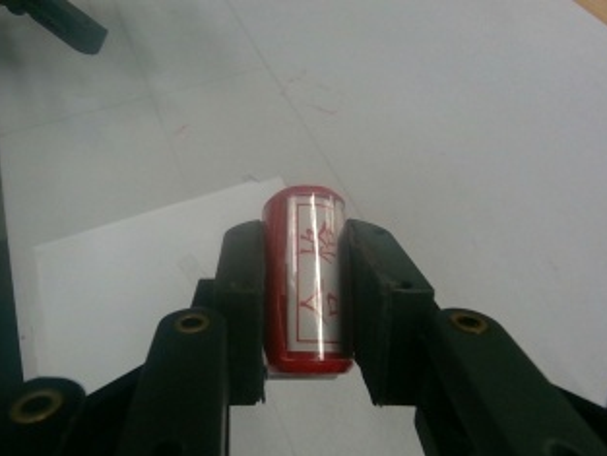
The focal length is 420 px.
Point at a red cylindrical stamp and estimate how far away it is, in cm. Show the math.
Pixel: (303, 216)
Edges: (305, 187), (308, 373)
Size in the image = √((308 − 305)² + (373 − 187)²) = 186 px
Real size ≈ 4.0 cm
Depth = focal length × real size ÷ size in the image = 420 × 4.0 ÷ 186 = 9.0 cm
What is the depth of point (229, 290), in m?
0.074
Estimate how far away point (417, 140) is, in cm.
28.9
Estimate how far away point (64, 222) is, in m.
0.247
